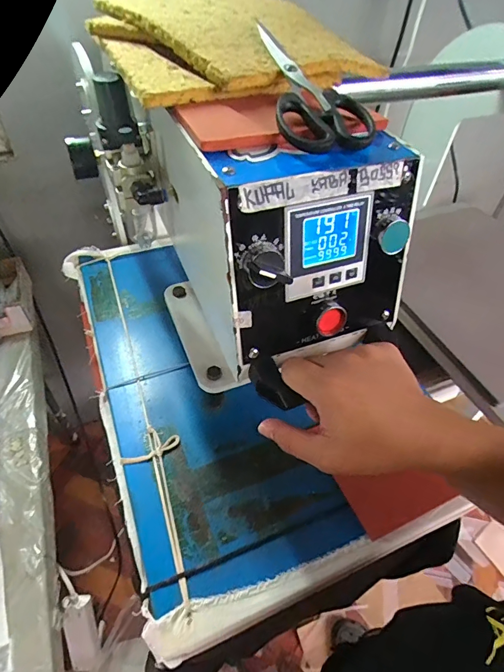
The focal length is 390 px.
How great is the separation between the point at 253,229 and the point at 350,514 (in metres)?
0.325

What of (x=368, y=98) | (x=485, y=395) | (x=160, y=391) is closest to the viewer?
(x=160, y=391)

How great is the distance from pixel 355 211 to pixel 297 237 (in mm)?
49

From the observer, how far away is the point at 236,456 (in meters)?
0.470

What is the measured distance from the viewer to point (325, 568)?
1.293ft

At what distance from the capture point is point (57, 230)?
888 mm

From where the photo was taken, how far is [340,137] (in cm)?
27.8

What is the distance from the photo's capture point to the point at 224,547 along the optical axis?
0.400m

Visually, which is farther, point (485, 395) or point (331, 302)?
point (485, 395)

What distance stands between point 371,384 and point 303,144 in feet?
0.567

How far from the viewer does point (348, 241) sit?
0.984 ft

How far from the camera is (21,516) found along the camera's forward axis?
57.7 cm

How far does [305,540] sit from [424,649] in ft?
0.459

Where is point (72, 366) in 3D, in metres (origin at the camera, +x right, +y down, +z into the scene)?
(-0.473, 0.080, 1.035)

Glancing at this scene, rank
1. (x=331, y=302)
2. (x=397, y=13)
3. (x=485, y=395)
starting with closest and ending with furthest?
1. (x=331, y=302)
2. (x=485, y=395)
3. (x=397, y=13)

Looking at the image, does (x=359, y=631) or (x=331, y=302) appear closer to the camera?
(x=331, y=302)

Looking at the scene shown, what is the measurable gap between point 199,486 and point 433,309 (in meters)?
0.721

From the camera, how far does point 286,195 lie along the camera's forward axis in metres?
0.261

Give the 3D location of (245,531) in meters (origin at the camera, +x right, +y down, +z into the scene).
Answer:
(-0.007, 0.205, 0.411)

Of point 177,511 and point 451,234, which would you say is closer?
point 177,511

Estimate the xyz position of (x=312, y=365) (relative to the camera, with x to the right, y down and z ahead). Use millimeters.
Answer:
(46, 23, 299)

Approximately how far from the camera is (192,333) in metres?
0.492

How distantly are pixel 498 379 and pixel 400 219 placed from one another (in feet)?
1.455
